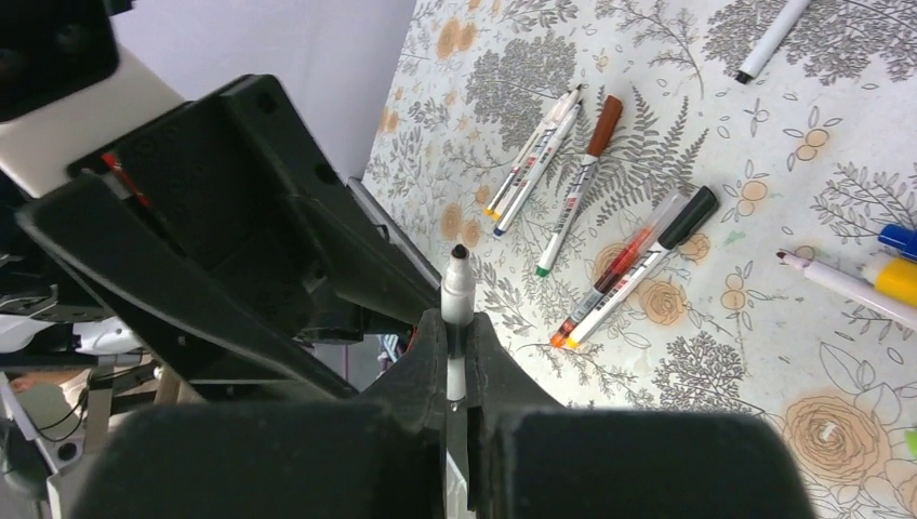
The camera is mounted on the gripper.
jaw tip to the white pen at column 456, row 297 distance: 30 mm
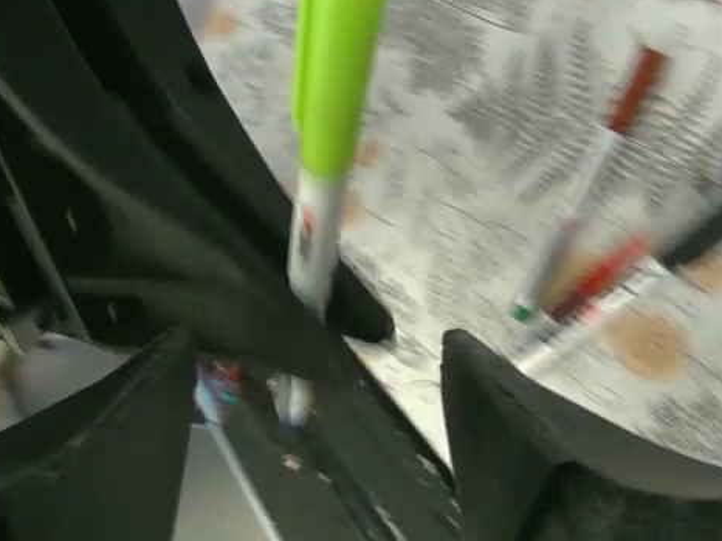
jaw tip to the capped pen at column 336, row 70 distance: 62 mm
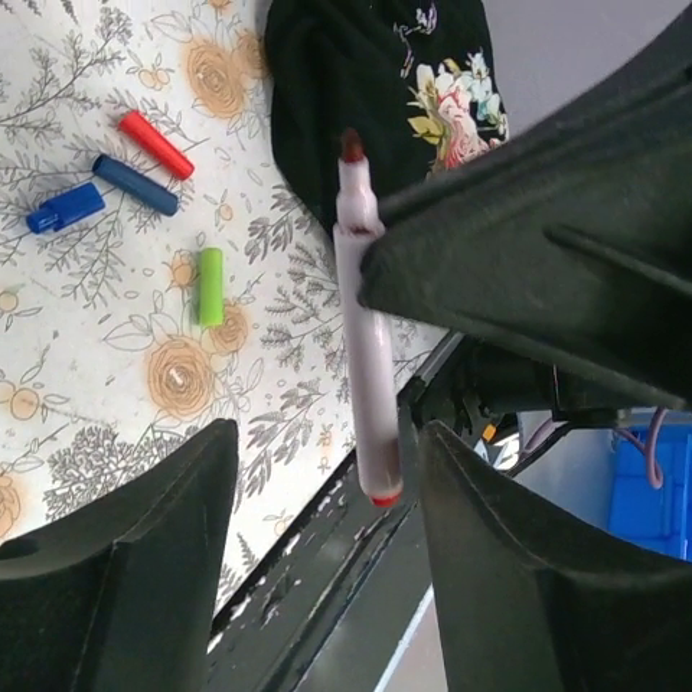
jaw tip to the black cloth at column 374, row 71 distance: 315 mm
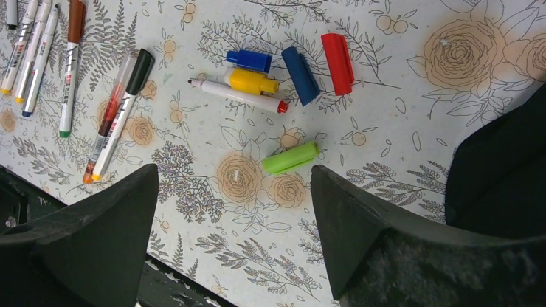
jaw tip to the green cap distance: 90 mm
